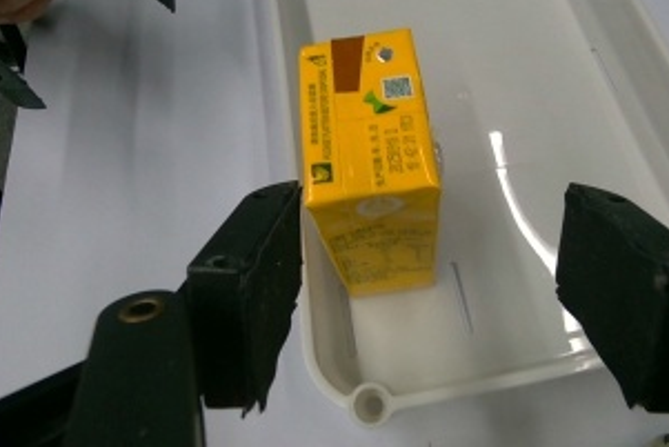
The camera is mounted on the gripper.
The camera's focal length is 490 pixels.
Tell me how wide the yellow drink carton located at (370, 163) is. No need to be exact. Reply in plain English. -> Maybe 40 mm.
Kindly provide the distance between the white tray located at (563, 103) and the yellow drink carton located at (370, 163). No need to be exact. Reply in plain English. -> Close to 183 mm.
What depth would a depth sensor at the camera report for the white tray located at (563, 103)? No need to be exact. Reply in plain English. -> 287 mm, roughly.
